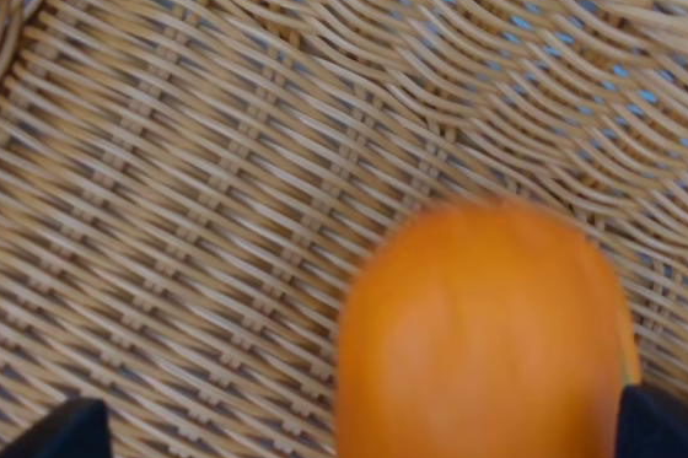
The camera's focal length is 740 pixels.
- end effector line-up move for the blurred orange near x=487, y=361: 1 inch to the right and 0 inches up
- sensor-to-blurred orange near x=487, y=361 distance: 5 inches
